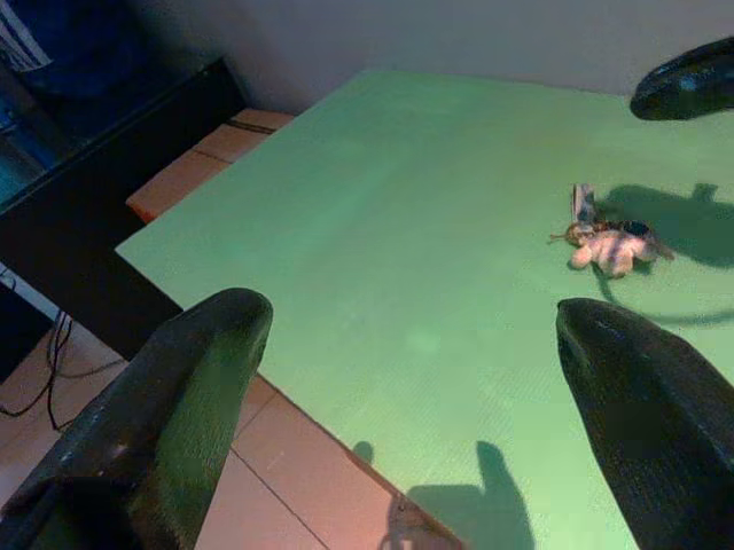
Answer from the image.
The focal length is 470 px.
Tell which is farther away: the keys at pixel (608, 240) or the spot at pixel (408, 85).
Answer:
The spot at pixel (408, 85)
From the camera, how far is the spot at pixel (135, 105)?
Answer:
817 mm
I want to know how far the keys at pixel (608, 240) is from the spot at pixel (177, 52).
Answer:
950 mm
